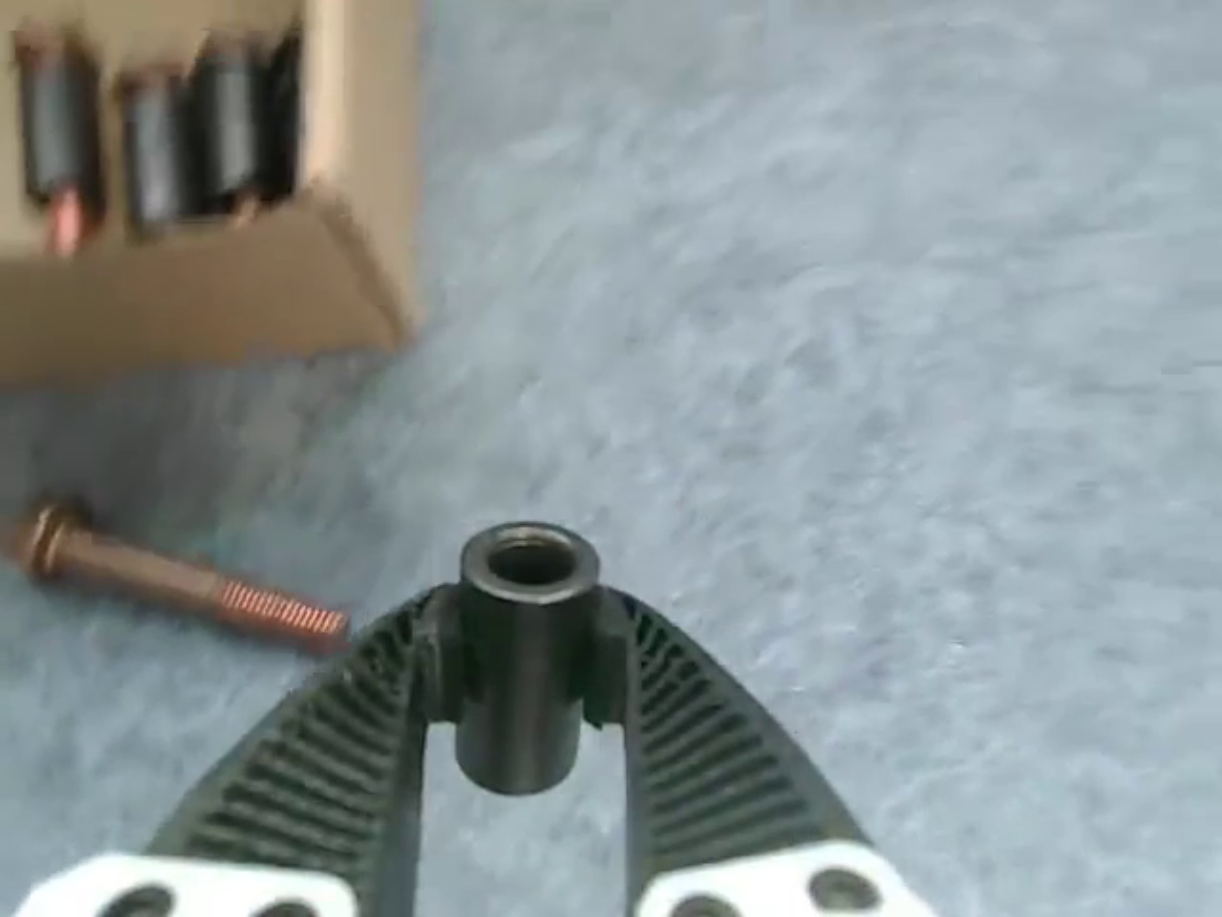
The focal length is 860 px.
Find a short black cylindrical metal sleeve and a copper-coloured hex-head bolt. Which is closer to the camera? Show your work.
Short black cylindrical metal sleeve: pixel (527, 593), depth ~ 11.2 cm
Copper-coloured hex-head bolt: pixel (52, 545), depth ~ 18.8 cm
Comparison: 11.2 < 18.8
Closer to the camera: short black cylindrical metal sleeve
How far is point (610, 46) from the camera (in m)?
0.228
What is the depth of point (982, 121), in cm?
21.9
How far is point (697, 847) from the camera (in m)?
0.081
